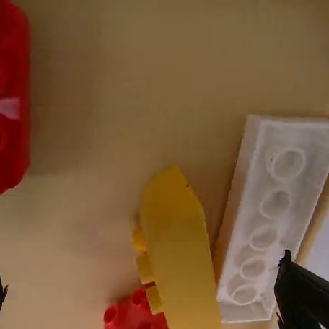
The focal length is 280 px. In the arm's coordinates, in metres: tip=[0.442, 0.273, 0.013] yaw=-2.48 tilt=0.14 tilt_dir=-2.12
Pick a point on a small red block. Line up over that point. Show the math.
Small red block: pixel (140, 328)
Where the gripper would land: (132, 241)
Gap right in the image ≈ 0.002 m
Gap up in the image ≈ -0.035 m
Image right, in the arm's axes = (cos(yaw), sin(yaw)) = (cos(-2.48), sin(-2.48)) = (-0.789, -0.614)
Image up, in the arm's axes = (-sin(yaw), cos(yaw)) = (0.614, -0.789)
Move = gap right × image right + gap up × image up = 0.002 × (-0.789, -0.614) + (-0.035) × (0.614, -0.789) = (-0.023, 0.026) m
New position = tip + move = (0.442, 0.273) + (-0.023, 0.026) = (0.419, 0.299) m
Distance to move = √((-0.023)² + 0.026²) = 0.035 m
Lined up before moving (within 0.02 m)? 0.035 ≥ 0.02, so no
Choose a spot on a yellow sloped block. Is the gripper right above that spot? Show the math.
Yellow sloped block: pixel (179, 253)
Where the gripper would land: (132, 241)
Gap right in the image ≈ 0.013 m
Gap up in the image ≈ 0.009 m (as if seen from straight overhead; perspective puts the point's pixel below the landing spot)
Image right, in the arm's axes = (cos(yaw), sin(yaw)) = (cos(-2.48), sin(-2.48)) = (-0.789, -0.614)
Image up, in the arm's axes = (-sin(yaw), cos(yaw)) = (0.614, -0.789)
Move = gap right × image right + gap up × image up = 0.013 × (-0.789, -0.614) + 0.009 × (0.614, -0.789) = (-0.005, -0.015) m
New position = tip + move = (0.442, 0.273) + (-0.005, -0.015) = (0.437, 0.258) m
Distance to move = √((-0.005)² + (-0.015)²) = 0.016 m
Lined up (within 0.02 m)? 0.016 < 0.02, so yes
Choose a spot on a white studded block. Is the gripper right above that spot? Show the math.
White studded block: pixel (276, 216)
Where the gripper would land: (132, 241)
Gap right in the image ≈ 0.057 m
Gap up in the image ≈ 0.010 m
Image right, in the arm's axes = (cos(yaw), sin(yaw)) = (cos(-2.48), sin(-2.48)) = (-0.789, -0.614)
Image up, in the arm's axes = (-sin(yaw), cos(yaw)) = (0.614, -0.789)
Move = gap right × image right + gap up × image up = 0.057 × (-0.789, -0.614) + 0.010 × (0.614, -0.789) = (-0.039, -0.043) m
New position = tip + move = (0.442, 0.273) + (-0.039, -0.043) = (0.403, 0.230) m
Distance to move = √((-0.039)² + (-0.043)²) = 0.058 m
Lined up (within 0.02 m)? 0.058 ≥ 0.02, so no
